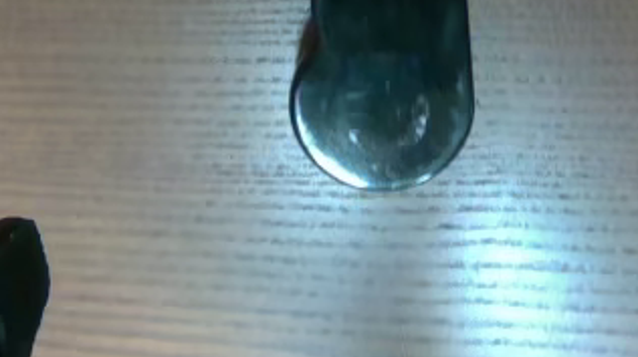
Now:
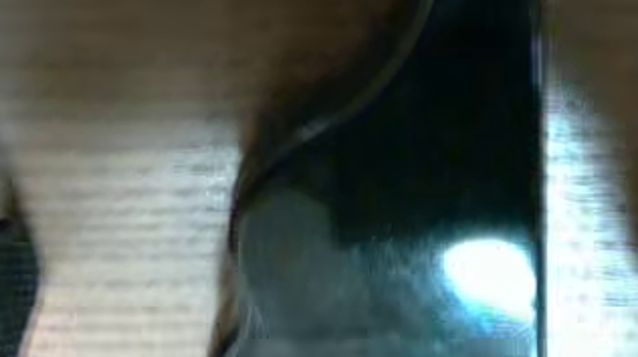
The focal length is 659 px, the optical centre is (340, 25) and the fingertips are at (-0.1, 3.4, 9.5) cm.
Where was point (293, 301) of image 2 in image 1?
[341, 26]
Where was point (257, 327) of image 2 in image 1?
[323, 42]
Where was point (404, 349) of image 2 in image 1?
[396, 56]
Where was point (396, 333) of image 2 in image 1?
[392, 51]
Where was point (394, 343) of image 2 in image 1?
[391, 56]
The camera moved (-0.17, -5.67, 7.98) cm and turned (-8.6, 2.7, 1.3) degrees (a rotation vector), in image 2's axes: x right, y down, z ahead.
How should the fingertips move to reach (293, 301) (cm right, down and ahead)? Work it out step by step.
In image 1: (341, 26)
Lens distortion: small
Without the rotation = (341, 26) rotated by (8.6, -2.7, -1.3) degrees = (309, -73)
Disparity in y = -73 - 301 = -374 px
Pixels from centre = -73 - 25 = -98 px
Depth = (focal length * move down - pixels from centre * move ahead) / disparity = (659 * (-5.67) - (-98) * 7.98) / (-374) = (-3736.53 - (-782.04)) / (-374) = -2954.49 / (-374) = 7.9 cm
Right of the camera = (x - centre x) * depth / focal length = (293 - 340) * 7.9 / 659 = -0.6 cm
Down from the camera = (y - centre y) * depth / focal length = (301 - 25) * 7.9 / 659 = 3.3 cm
From the fingertips = (right, down, depth) - fingertips = (-0.6, 3.3, 7.9) - (-0.1, 3.4, 9.5) = (-0.5, -0.1, -1.6) cm
Between the fingers? yes
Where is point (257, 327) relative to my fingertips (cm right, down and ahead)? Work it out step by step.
In image 1: (323, 42)
Lens distortion: small
Without the rotation = (323, 42) rotated by (8.6, -2.7, -1.3) degrees = (291, -57)
Disparity in y = -57 - 327 = -384 px
Pixels from centre = -57 - 25 = -82 px
Depth = (focal length * move down - pixels from centre * move ahead) / disparity = (659 * (-5.67) - (-82) * 7.98) / (-384) = (-3736.53 - (-654.36)) / (-384) = -3082.17 / (-384) = 8.0 cm
Right of the camera = (x - centre x) * depth / focal length = (257 - 340) * 8.0 / 659 = -1.0 cm
Down from the camera = (y - centre y) * depth / focal length = (327 - 25) * 8.0 / 659 = 3.7 cm
From the fingertips = (right, down, depth) - fingertips = (-1.0, 3.7, 8.0) - (-0.1, 3.4, 9.5) = (-0.9, 0.3, -1.5) cm
Between the fingers? yes
